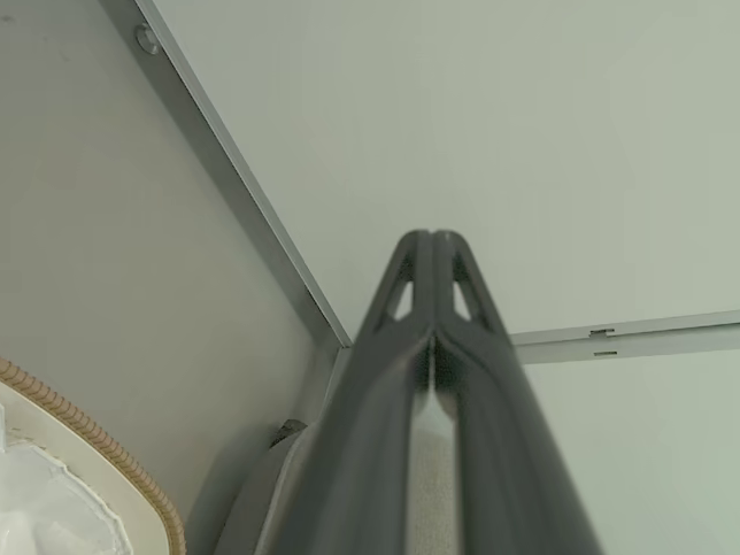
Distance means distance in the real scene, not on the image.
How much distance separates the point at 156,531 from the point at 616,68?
0.605 m

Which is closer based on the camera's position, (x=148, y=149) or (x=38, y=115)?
(x=38, y=115)

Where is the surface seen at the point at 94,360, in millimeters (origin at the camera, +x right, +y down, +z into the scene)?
(-280, 83, 602)

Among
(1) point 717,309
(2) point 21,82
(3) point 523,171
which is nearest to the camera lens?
(2) point 21,82

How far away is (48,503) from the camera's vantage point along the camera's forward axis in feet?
1.516

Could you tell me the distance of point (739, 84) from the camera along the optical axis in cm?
52.5

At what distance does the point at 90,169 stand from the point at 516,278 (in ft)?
1.792

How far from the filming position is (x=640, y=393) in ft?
2.900

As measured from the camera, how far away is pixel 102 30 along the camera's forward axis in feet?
2.115

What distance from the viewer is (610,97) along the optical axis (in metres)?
0.568

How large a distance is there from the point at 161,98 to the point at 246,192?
0.191 metres

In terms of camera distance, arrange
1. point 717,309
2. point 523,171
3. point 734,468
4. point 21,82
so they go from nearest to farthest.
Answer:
point 21,82 < point 523,171 < point 717,309 < point 734,468

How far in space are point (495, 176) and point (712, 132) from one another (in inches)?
9.66

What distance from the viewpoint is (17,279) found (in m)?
0.535

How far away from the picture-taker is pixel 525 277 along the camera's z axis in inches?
30.28

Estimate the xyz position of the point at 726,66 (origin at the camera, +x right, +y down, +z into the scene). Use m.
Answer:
(0.363, -0.214, 0.517)

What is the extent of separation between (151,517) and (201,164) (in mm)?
463

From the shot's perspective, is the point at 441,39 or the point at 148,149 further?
the point at 148,149

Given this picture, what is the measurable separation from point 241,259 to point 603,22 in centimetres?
57.3

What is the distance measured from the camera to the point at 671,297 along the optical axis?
74.1cm

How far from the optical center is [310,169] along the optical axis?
28.35 inches

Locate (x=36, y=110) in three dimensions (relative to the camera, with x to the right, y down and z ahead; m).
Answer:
(-0.333, -0.167, 0.563)

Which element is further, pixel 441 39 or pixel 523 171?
pixel 523 171
